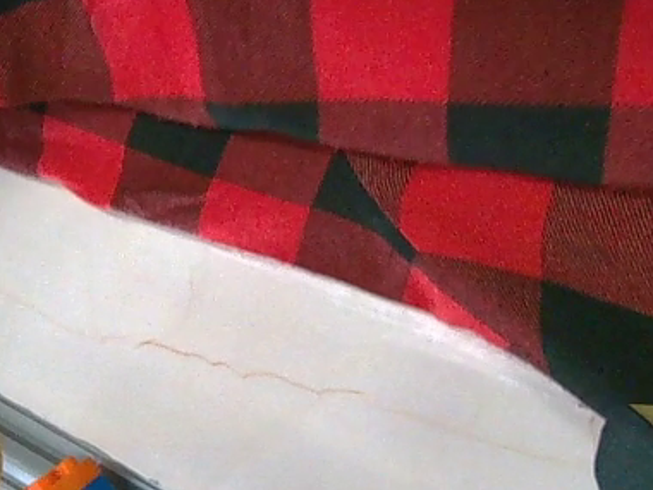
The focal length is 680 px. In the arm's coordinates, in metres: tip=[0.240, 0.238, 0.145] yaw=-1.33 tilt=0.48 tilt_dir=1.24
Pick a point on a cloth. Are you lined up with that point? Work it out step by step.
Cloth: at (485, 55)
Going straight down, the gripper lands at: (453, 246)
Gap right in the image: about 0.007 m
Gap up in the image: about 0.052 m
Image right, in the arm's axes = (cos(yaw), sin(yaw)) = (cos(-1.33), sin(-1.33)) = (0.238, -0.971)
Image up, in the arm's axes = (-sin(yaw), cos(yaw)) = (0.971, 0.238)
Move = gap right * image right + gap up * image up = 0.007 * (0.238, -0.971) + 0.052 * (0.971, 0.238) = (0.052, 0.006) m
Target = tip + move = (0.240, 0.238) + (0.052, 0.006) = (0.292, 0.244) m
Length of the move = sqrt(0.052^2 + 0.006^2) = 0.052 m
Lined up (within 0.02 m)? 0.052 >= 0.02, so no
